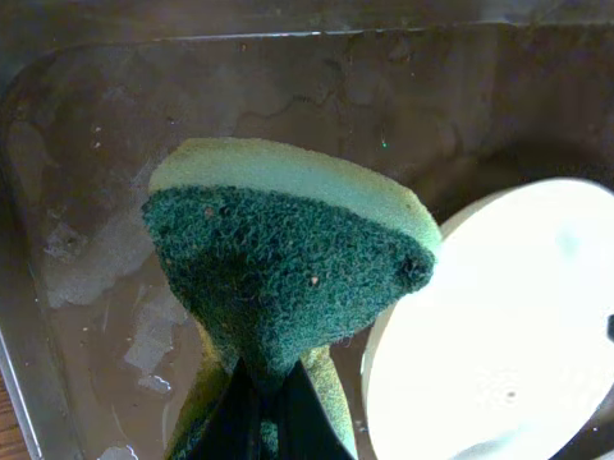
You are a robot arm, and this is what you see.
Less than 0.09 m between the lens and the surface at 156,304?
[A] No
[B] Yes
A
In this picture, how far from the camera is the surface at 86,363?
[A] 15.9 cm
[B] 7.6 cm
A
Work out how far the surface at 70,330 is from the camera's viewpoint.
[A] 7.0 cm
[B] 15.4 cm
B
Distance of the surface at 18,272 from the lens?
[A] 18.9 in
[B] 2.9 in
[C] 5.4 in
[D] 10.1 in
C
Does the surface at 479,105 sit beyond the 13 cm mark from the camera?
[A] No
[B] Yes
B
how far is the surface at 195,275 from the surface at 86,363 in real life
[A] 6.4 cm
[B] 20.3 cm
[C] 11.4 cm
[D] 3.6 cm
C
